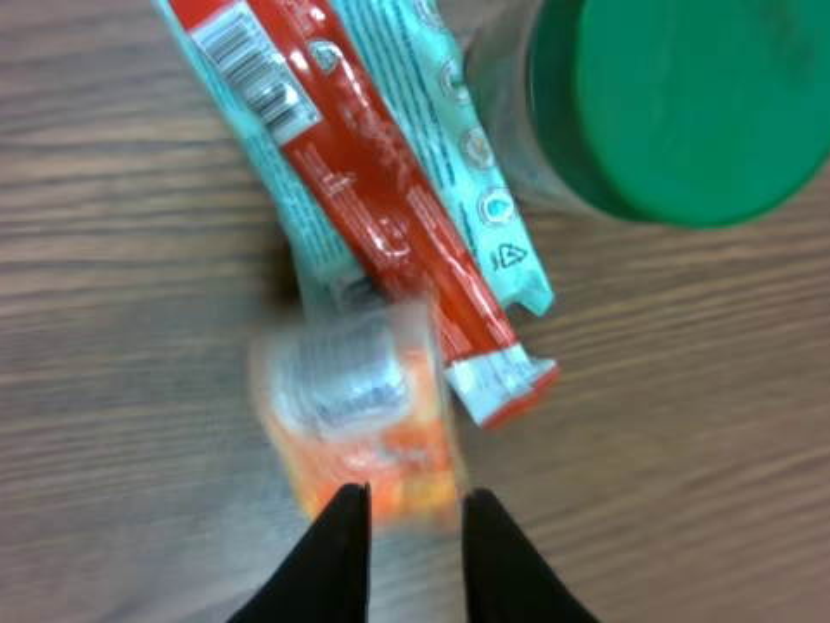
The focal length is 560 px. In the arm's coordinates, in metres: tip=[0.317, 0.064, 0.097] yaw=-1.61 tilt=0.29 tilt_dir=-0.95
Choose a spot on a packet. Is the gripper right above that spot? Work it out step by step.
Packet: pixel (405, 44)
Where the gripper would land: (378, 401)
Error right in the image ≈ 0.013 m
Error up in the image ≈ 0.088 m
Image right, in the arm's axes = (cos(yaw), sin(yaw)) = (cos(-1.61), sin(-1.61)) = (-0.039, -0.999)
Image up, in the arm's axes = (-sin(yaw), cos(yaw)) = (0.999, -0.039)
Move = error right × image right + error up × image up = 0.013 × (-0.039, -0.999) + 0.088 × (0.999, -0.039) = (0.087, -0.016) m
Goal = tip + move = (0.317, 0.064) + (0.087, -0.016) = (0.404, 0.048) m
Distance to move = √(0.087² + (-0.016)²) = 0.088 m
Lined up (within 0.02 m)? 0.088 ≥ 0.02, so no
